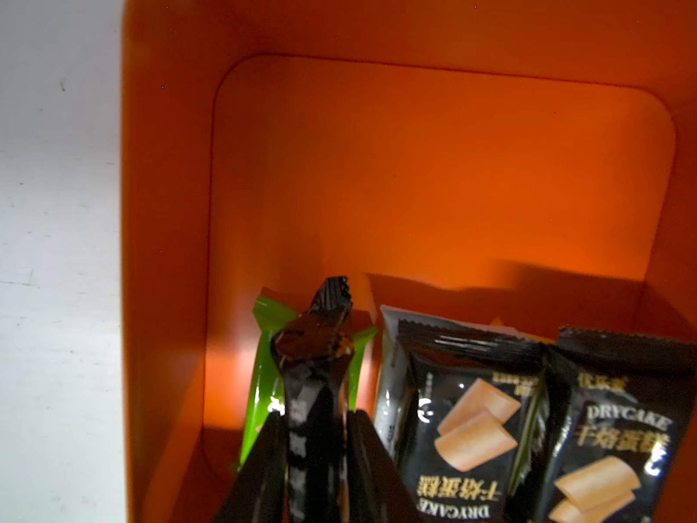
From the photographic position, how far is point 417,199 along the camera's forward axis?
0.12 metres

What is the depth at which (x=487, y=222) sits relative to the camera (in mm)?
129

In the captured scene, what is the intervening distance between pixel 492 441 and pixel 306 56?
15.3cm

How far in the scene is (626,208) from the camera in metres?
0.13

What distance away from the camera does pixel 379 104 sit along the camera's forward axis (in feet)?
0.39

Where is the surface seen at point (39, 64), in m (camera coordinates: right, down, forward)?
(-0.126, -0.075, 0.105)

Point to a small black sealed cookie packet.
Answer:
[312,358]

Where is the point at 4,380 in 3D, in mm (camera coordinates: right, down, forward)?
(-167, 54, 126)

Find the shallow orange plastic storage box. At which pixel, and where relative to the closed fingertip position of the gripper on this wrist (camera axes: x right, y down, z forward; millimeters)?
[447,181], offset (50, -80, 29)

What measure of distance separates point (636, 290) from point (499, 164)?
0.08 m

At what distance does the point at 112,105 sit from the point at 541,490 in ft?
0.71

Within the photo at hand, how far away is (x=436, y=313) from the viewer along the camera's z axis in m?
0.13

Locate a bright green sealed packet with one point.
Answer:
(264,362)

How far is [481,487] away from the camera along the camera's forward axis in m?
0.12

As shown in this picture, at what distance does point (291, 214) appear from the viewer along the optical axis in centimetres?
12.3

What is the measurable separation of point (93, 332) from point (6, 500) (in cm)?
10.5

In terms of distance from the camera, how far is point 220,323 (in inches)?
5.01
